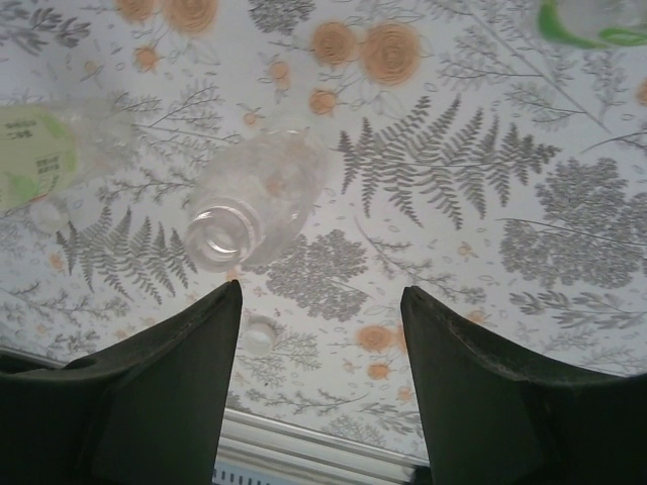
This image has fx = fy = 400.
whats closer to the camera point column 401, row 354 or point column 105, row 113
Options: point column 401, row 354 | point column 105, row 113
point column 105, row 113
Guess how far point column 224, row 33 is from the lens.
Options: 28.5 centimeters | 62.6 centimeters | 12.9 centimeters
28.5 centimeters
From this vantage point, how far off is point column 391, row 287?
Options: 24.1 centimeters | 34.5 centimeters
34.5 centimeters
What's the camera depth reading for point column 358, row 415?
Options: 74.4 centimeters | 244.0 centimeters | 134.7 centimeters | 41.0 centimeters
41.0 centimeters
